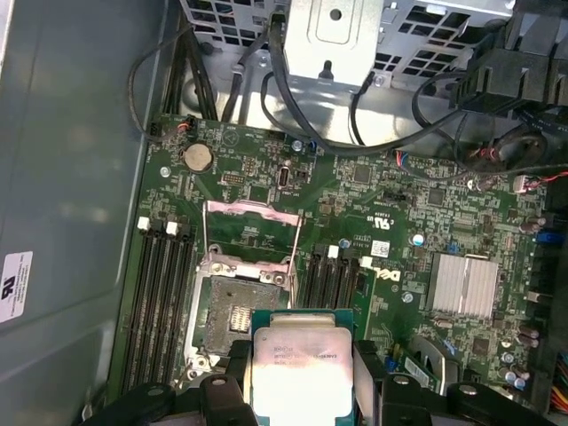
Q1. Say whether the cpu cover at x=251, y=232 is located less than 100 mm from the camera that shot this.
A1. No.

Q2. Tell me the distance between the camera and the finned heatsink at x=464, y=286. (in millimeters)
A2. Approx. 252 mm.

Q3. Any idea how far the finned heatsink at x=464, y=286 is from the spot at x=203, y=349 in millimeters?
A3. Approx. 195 mm.

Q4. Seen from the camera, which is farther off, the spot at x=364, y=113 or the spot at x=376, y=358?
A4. The spot at x=364, y=113.

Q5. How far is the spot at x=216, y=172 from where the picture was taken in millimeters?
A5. Approx. 264 mm.

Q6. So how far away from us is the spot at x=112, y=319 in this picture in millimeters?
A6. Approx. 257 mm.

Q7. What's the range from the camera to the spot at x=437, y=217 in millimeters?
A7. Approx. 265 mm.

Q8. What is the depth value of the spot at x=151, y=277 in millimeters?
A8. Approx. 260 mm.

